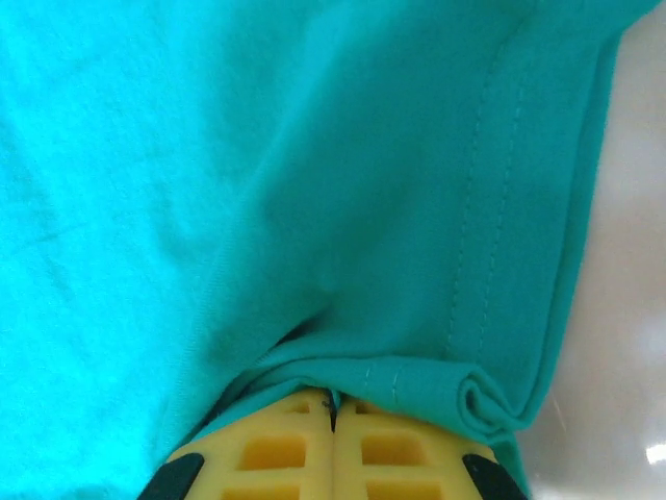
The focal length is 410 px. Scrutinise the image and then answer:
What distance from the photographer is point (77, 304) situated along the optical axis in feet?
0.379

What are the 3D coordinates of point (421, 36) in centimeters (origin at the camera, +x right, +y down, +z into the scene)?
(1.7, -4.1, 7.7)

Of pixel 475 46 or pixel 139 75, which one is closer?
pixel 475 46

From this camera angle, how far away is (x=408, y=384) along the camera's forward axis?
0.233 feet

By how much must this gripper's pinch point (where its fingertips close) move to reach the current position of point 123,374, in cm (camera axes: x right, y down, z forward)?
(-6.0, -0.1, 2.2)

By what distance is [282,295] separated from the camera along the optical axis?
89mm

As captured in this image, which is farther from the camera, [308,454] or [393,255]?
[393,255]

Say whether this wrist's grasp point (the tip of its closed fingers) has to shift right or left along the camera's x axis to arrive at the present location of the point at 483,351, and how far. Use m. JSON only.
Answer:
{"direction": "right", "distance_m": 0.029}

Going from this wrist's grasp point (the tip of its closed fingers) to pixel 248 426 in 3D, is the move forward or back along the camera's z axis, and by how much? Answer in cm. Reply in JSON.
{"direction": "back", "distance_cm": 2.1}

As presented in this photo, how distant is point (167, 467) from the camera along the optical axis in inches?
2.39

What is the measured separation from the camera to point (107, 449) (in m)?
0.120

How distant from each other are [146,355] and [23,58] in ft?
0.282

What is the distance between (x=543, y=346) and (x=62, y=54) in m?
0.135

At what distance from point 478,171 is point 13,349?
0.447ft

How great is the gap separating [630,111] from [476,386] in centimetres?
5.3

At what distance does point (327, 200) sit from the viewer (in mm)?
86

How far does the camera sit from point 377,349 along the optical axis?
8.6 centimetres

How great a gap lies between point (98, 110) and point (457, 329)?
10.5cm

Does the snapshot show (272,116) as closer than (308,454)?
No

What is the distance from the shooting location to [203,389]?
88mm

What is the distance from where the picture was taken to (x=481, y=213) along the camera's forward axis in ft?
0.268

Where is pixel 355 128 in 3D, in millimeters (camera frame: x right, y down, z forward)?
(4, -25, 83)

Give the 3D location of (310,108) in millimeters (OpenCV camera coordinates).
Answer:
(-5, -30, 84)

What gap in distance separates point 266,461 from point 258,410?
0.46 inches

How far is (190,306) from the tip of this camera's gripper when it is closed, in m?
0.046
